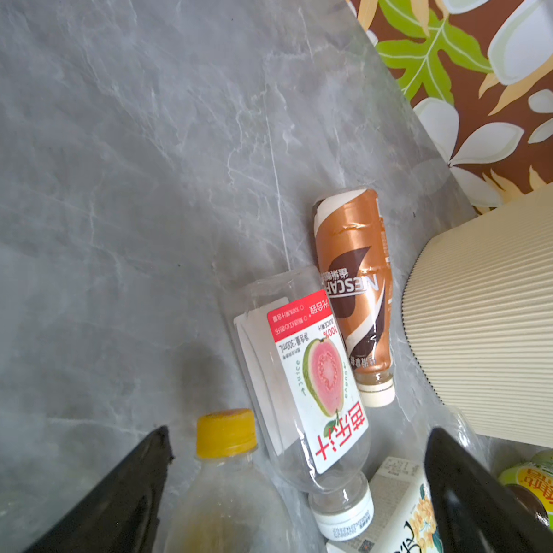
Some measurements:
Is the yellow-capped bottle at x=227, y=433 on the left or right of the gripper as seen in the photo? -> Left, that's it.
How far is the guava bottle at x=310, y=378 from where the fingertips are? In centimetres, please. -> About 9.1cm from the guava bottle at x=310, y=378.
How far forward along the tool axis does the yellow-capped bottle at x=227, y=433 sit relative to the gripper's fingertips? In centimetres, please. -> 4.0cm in the pointing direction.
